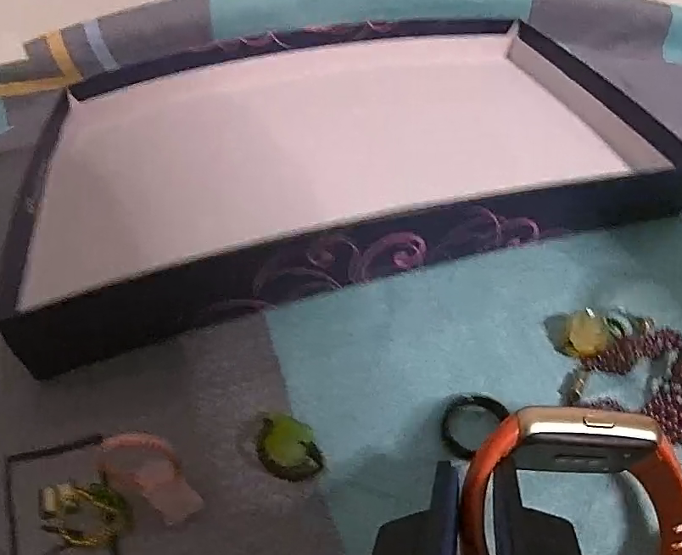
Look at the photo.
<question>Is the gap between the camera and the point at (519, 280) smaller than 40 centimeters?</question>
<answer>yes</answer>
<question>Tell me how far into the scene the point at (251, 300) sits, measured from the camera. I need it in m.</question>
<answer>Its depth is about 0.175 meters.</answer>
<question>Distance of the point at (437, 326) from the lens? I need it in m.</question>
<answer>0.173 meters, roughly.</answer>
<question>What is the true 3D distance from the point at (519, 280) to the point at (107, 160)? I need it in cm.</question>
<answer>I get 21.1 centimeters.</answer>
